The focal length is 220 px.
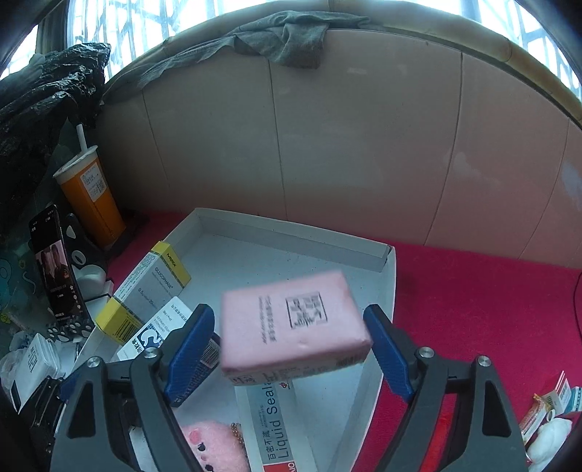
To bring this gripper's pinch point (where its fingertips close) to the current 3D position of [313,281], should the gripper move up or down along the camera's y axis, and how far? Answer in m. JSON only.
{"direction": "up", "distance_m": 0.019}

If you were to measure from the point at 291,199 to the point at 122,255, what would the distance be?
0.28m

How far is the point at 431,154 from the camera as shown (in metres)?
0.19

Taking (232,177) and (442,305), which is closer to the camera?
(442,305)

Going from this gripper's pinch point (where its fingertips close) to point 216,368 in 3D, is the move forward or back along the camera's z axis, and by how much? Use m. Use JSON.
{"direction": "forward", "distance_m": 0.040}

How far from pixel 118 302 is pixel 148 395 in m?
0.16

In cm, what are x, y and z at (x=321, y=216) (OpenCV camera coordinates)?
(4.4, -3.7, 28.5)

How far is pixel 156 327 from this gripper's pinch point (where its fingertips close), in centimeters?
11.0

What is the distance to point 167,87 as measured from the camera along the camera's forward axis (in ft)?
0.67

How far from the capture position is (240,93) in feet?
0.66

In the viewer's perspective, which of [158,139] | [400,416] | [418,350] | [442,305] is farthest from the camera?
[158,139]

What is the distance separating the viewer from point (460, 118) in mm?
148

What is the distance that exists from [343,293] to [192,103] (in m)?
0.27

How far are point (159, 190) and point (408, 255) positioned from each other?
0.40 m

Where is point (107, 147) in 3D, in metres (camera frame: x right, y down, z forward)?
(-0.347, -0.188, 0.293)

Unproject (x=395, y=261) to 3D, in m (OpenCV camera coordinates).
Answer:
(0.100, 0.016, 0.192)

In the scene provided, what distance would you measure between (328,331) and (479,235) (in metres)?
0.28

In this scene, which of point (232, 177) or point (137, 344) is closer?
point (137, 344)

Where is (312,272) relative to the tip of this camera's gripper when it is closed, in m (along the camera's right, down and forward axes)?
(0.026, -0.007, 0.112)

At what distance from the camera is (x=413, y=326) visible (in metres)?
0.19

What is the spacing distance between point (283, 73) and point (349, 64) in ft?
0.22

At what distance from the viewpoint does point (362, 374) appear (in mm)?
159

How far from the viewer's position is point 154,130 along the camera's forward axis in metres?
0.25

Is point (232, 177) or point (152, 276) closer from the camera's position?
point (152, 276)

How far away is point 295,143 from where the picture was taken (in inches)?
8.99

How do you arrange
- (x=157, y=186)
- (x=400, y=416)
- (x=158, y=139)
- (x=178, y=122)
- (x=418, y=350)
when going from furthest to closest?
1. (x=157, y=186)
2. (x=158, y=139)
3. (x=178, y=122)
4. (x=400, y=416)
5. (x=418, y=350)

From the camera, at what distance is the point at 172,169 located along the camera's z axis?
11.70 inches
